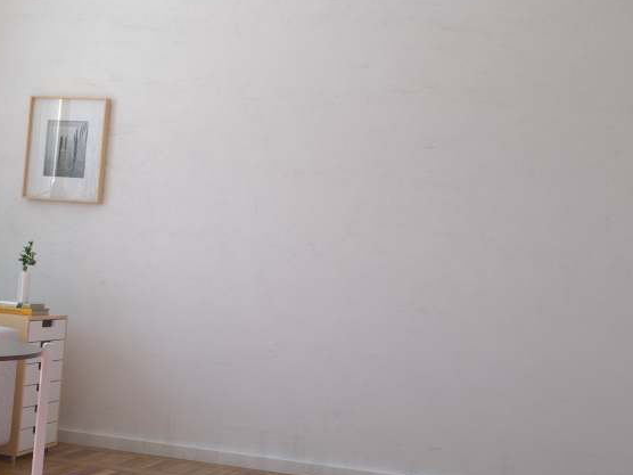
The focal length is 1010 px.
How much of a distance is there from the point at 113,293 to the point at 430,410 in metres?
1.66

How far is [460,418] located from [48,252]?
86.7 inches

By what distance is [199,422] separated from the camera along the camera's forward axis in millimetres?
4827

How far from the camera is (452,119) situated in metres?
4.58

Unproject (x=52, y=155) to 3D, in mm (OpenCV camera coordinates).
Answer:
(-1328, -413, 5054)

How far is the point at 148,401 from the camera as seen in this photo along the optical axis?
4900 mm

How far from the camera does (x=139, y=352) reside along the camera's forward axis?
4924 millimetres

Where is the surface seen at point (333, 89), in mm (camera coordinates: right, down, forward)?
(77, -695, 4730)

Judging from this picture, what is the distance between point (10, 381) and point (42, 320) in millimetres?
556

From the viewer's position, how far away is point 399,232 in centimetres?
461

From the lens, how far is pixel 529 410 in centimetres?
442

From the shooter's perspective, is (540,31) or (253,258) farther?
(253,258)

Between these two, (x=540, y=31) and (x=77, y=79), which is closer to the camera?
(x=540, y=31)

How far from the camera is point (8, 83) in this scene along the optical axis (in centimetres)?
519

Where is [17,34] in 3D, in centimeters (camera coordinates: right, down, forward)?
(-155, -105, 520)

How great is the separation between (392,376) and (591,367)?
2.85ft

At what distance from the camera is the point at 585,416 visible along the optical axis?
4.36 m

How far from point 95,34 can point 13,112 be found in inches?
23.4

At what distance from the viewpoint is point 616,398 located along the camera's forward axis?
4331 millimetres

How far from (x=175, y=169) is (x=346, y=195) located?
34.3 inches

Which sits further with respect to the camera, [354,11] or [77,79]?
[77,79]
